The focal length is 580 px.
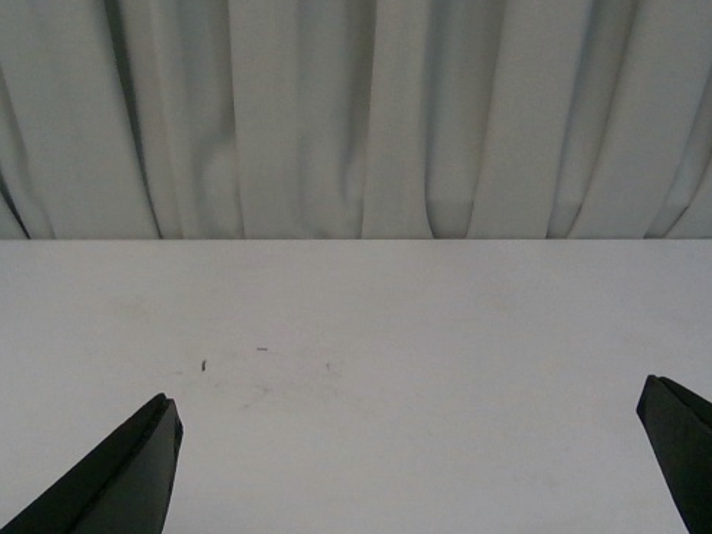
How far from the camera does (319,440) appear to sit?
0.427 meters

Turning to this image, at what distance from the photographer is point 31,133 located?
57.8 cm

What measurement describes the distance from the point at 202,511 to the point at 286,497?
55mm

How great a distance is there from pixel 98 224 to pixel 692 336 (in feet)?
2.074

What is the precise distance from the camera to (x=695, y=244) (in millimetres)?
715

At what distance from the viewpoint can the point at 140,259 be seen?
669mm

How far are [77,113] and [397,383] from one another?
415mm

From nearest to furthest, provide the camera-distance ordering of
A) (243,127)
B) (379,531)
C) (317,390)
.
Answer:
(379,531) → (317,390) → (243,127)

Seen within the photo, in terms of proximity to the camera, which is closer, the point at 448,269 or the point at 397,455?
the point at 397,455

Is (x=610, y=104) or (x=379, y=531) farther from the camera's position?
(x=610, y=104)

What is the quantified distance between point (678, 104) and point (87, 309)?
625 millimetres

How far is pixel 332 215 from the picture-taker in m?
0.652

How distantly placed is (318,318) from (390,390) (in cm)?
12.2

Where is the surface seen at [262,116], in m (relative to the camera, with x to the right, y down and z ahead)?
(-0.094, -0.151, 0.573)

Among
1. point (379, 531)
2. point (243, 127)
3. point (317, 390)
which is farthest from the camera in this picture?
point (243, 127)

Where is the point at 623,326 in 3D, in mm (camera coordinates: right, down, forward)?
(260, 58, 565)

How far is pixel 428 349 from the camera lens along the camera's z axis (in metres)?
0.523

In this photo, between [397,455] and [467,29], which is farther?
[467,29]

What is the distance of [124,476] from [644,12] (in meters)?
0.600

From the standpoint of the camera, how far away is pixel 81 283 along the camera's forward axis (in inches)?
24.41

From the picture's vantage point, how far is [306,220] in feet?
2.148

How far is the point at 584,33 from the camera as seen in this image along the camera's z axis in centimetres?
54.0

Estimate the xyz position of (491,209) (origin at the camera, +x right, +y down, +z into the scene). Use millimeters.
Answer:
(150, -63, 643)
